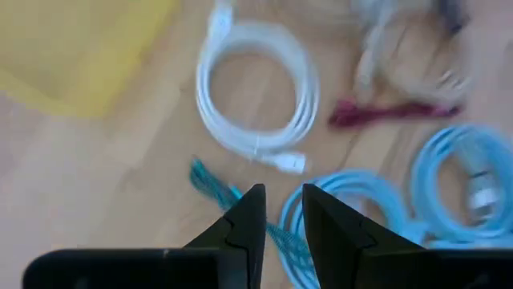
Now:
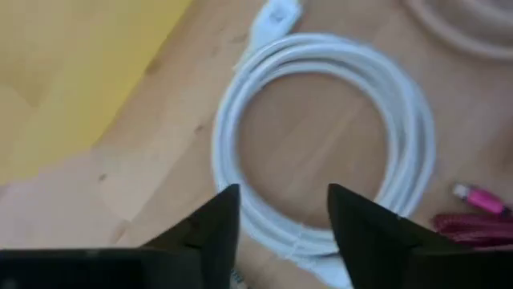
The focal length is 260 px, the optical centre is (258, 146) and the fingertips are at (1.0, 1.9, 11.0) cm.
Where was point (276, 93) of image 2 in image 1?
[227, 64]
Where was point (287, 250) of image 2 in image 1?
[253, 150]
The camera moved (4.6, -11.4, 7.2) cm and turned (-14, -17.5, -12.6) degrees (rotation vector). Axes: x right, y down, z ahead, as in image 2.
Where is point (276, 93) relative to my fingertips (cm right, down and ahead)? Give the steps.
Same point in image 1: (227, 64)
Lens distortion: small
Without the rotation = (227, 64) rotated by (14, 17.5, 12.6) degrees = (337, -13)
Disparity in y = -13 − 93 = -106 px
Pixels from centre = -13 − 146 = -159 px
Depth = (focal length × move down − pixels from centre × move ahead) / disparity = (260 × (-11.4) − (-159) × 7.2) / (-106) = (-2964 − (-1144.8)) / (-106) = -1819.2 / (-106) = 17.2 cm
Right of the camera = (x − centre x) × depth / focal length = (276 − 258) × 17.2 / 260 = 1.2 cm
Down from the camera = (y − centre y) × depth / focal length = (93 − 146) × 17.2 / 260 = -3.5 cm
Offset = (right, down, depth) − fingertips = (1.2, -3.5, 17.2) − (1.0, 1.9, 11.0) = (0.2, -5.4, 6.2) cm
Would closing now pinch that exact spot? no
